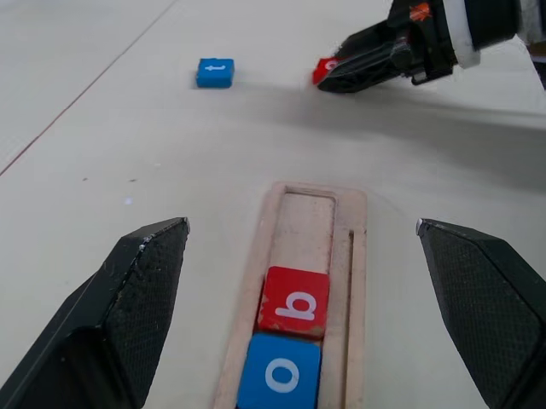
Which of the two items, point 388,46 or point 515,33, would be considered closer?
point 515,33

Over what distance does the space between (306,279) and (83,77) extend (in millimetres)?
267

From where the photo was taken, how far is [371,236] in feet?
0.620

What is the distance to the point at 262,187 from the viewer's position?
213 mm

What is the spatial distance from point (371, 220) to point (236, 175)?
0.089 metres

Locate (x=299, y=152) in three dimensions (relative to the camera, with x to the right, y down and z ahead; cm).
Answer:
(1.9, -3.6, 23.1)

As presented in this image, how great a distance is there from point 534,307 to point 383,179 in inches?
6.42

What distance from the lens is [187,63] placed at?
0.997 ft

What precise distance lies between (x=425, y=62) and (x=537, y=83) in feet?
0.436

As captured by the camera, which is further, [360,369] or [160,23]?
[160,23]

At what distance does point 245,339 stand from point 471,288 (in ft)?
0.344

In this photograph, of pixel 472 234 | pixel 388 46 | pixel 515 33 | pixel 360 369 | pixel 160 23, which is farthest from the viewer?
pixel 160 23

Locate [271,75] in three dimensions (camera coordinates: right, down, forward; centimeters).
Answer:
(-0.1, -11.4, 29.2)

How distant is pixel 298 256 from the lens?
0.593ft

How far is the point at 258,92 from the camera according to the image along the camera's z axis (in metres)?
0.276

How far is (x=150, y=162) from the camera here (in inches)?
8.97

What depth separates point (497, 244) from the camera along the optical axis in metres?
0.074

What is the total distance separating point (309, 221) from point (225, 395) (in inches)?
3.85

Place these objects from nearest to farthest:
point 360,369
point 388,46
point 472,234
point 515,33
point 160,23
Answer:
point 472,234 < point 360,369 < point 515,33 < point 388,46 < point 160,23

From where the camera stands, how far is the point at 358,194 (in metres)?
0.205

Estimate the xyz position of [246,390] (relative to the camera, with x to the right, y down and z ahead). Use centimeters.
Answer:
(-1.0, 7.5, 13.6)

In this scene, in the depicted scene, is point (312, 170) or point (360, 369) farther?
point (312, 170)

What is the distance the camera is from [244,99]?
0.890 ft
